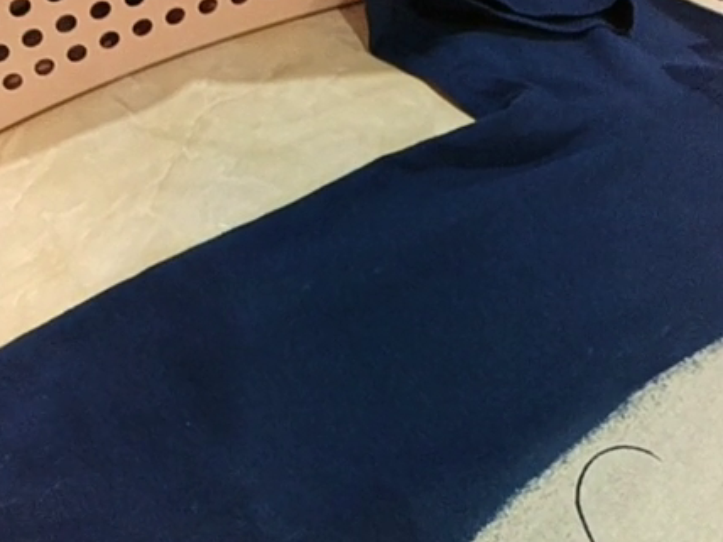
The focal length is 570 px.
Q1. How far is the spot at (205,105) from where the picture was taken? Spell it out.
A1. two hundred twenty-three millimetres

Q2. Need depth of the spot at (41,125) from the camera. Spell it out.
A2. two hundred twenty millimetres

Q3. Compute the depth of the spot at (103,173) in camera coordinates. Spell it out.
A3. two hundred three millimetres

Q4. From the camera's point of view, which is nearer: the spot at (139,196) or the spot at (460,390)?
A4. the spot at (460,390)

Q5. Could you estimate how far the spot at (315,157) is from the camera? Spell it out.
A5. two hundred six millimetres

